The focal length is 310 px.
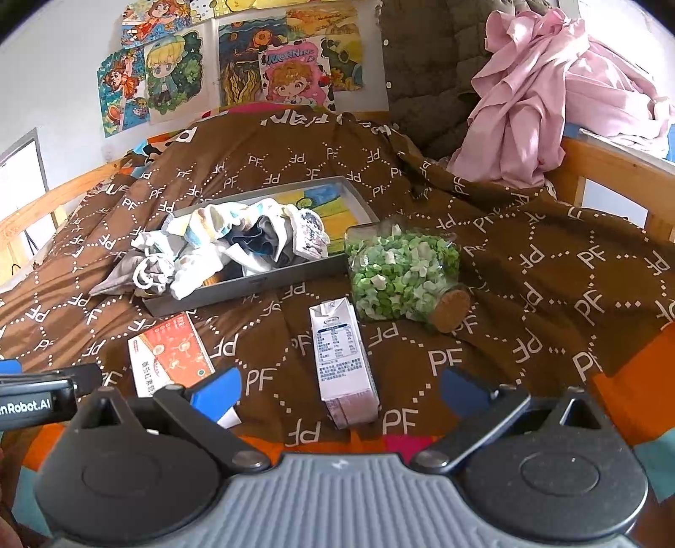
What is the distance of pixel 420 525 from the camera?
0.04 meters

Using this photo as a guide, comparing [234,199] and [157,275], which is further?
[234,199]

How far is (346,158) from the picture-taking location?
636mm

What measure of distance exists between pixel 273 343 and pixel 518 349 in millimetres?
244

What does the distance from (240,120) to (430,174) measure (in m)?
0.51

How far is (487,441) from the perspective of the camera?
0.06 metres

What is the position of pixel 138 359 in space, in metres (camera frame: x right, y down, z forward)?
(-0.201, 0.066, 0.257)

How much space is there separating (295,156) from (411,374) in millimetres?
548

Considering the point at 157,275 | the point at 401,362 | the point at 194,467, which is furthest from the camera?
the point at 157,275

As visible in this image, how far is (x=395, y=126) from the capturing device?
77.0 cm

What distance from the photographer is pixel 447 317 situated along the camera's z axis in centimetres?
29.1

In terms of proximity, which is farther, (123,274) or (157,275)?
(123,274)

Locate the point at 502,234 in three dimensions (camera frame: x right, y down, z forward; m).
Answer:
(0.203, -0.075, 0.354)

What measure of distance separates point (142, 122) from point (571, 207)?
54.91 inches

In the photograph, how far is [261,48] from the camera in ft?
2.81

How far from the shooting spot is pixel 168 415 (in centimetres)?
7.0

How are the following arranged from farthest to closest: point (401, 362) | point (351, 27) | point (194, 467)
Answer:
point (351, 27) > point (401, 362) > point (194, 467)

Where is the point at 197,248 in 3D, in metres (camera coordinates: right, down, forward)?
(-0.195, -0.061, 0.389)

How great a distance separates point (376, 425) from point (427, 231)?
1.014ft

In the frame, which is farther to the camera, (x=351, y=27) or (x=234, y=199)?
(x=351, y=27)

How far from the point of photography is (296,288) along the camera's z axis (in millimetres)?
411

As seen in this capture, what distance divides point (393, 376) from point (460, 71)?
2.194 ft

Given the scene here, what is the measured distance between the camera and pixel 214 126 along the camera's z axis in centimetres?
68.1
